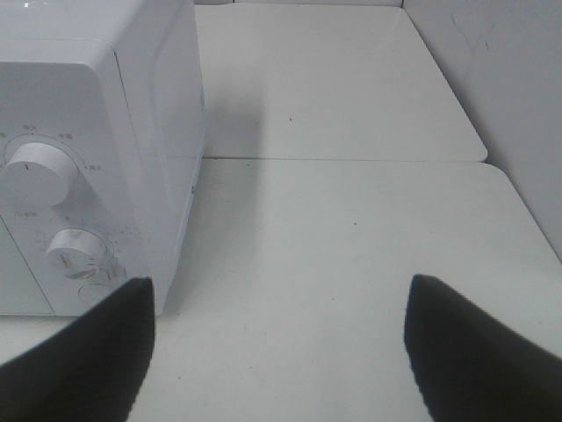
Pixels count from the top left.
Checking alignment with the round button located at (39, 173): does the arm go left or right?
=> Left
From the wrist camera, does the round control located at (76, 252) show up left or right of the gripper?
=> Left
Measured only along the gripper's pointing direction, how far away from the fingertips is the round control located at (76, 252)?
=> 7.0 inches
how far forward must the claw go to be level with the round button located at (39, 173)
=> 6.0 inches
